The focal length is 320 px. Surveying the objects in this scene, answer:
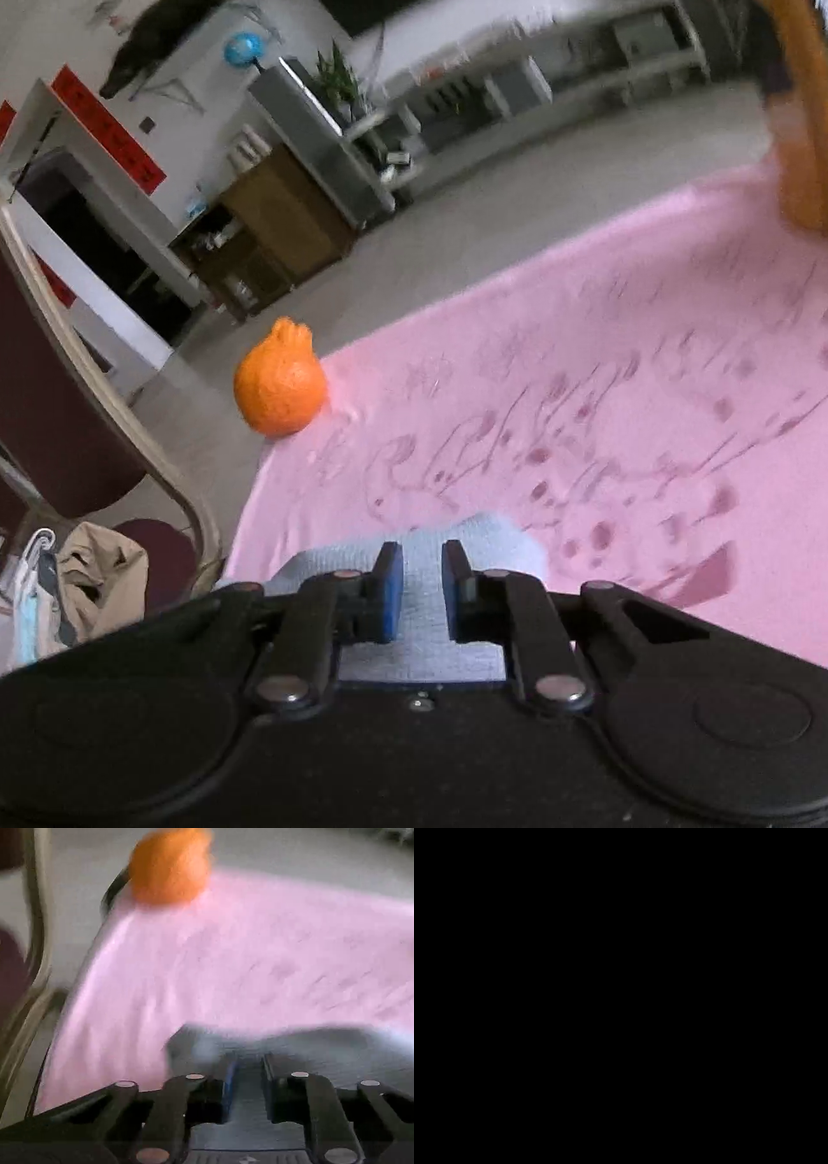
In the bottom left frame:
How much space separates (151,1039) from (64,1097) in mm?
83

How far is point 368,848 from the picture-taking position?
1620 millimetres

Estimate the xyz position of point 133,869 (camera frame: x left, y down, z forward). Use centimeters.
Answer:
(8.9, -14.6, 35.1)

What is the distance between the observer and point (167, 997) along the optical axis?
0.277 m

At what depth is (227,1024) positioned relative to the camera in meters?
0.262

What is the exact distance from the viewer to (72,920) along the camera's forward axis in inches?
39.61

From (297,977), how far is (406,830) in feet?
7.237

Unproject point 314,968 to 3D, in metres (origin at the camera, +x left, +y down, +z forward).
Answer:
(-0.108, -0.028, 0.313)

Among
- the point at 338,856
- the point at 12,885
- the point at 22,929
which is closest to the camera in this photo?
the point at 22,929

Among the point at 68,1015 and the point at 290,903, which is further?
the point at 290,903

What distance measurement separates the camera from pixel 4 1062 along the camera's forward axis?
20.5 cm

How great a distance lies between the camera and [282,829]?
1.649 metres

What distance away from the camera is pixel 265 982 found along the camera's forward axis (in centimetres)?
29.7

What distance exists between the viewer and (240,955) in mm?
319

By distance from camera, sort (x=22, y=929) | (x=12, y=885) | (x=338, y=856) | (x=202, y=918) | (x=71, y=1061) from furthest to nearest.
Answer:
1. (x=338, y=856)
2. (x=12, y=885)
3. (x=22, y=929)
4. (x=202, y=918)
5. (x=71, y=1061)

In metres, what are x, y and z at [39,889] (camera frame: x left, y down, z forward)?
(0.167, -0.101, 0.273)

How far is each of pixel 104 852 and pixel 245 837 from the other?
2.335ft

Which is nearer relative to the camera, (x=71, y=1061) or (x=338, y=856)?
(x=71, y=1061)

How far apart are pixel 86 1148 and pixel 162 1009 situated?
207 mm

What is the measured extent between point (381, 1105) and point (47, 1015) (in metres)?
0.261

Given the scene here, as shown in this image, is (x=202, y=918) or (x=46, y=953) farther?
(x=202, y=918)

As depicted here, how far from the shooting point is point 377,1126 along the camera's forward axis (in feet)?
0.225

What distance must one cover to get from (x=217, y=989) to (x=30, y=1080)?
0.179 metres
